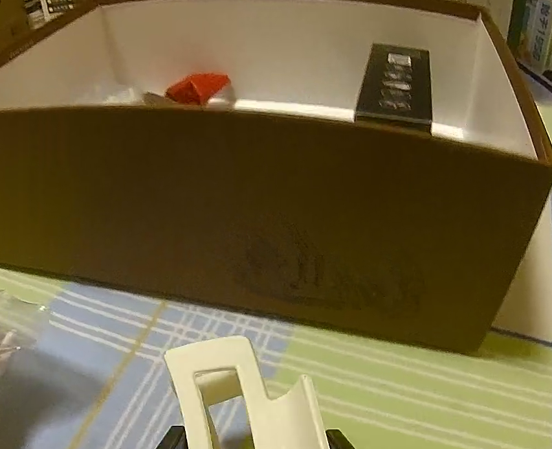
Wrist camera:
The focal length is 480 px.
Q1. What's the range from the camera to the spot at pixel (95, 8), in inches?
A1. 16 in

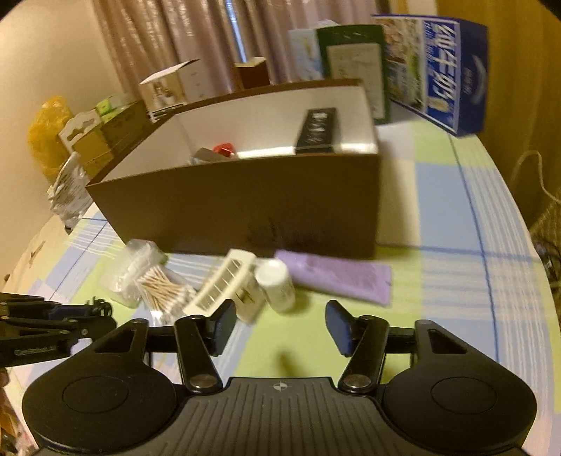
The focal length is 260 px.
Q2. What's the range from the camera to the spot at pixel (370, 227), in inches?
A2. 9 in

